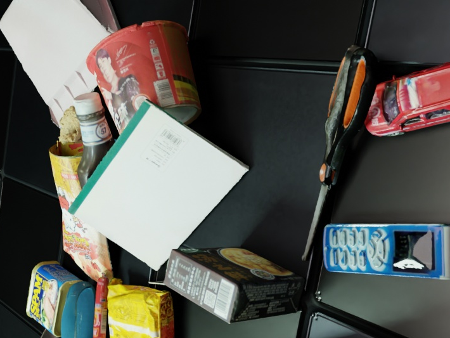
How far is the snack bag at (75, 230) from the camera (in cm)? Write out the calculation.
Edges: (64, 144), (92, 279)
True size ≈ 21.1 cm
Size in the image = √((92 - 64)² + (279 - 144)²) = 138 px
Focal length ≈ 580 px
Depth = focal length × true size / size in the image = 580 × 21.1 / 138 = 88.7 cm
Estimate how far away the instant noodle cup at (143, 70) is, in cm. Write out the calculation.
Edges: (166, 20), (185, 124)
True size ≈ 13.5 cm
Size in the image = √((185 - 166)² + (124 - 20)²) = 106 px
Depth = focal length × true size / size in the image = 580 × 13.5 / 106 = 73.9 cm
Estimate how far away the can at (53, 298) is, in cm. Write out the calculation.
Edges: (60, 264), (39, 323)
True size ≈ 10.3 cm
Size in the image = √((60 - 39)² + (323 - 264)²) = 63 px
Depth = focal length × true size / size in the image = 580 × 10.3 / 63 = 94.8 cm
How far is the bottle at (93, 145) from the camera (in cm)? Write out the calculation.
Edges: (79, 95), (83, 185)
True size ≈ 12.4 cm
Size in the image = √((83 - 79)² + (185 - 95)²) = 90 px
Depth = focal length × true size / size in the image = 580 × 12.4 / 90 = 79.9 cm
